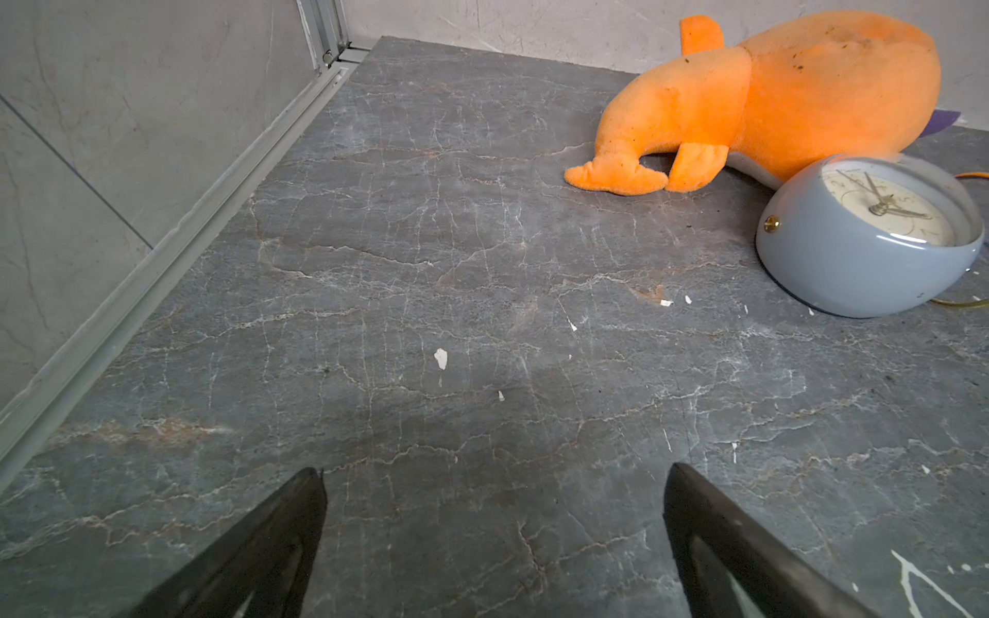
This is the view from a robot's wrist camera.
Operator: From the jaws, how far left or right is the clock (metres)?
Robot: Right 0.19 m
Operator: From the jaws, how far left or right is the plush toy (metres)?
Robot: Right 0.20 m
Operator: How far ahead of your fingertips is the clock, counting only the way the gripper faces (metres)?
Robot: Approximately 0.10 m
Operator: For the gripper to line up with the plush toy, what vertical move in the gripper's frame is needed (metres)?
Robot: Up 0.10 m
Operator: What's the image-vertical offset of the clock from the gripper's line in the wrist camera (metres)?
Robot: Up 0.04 m
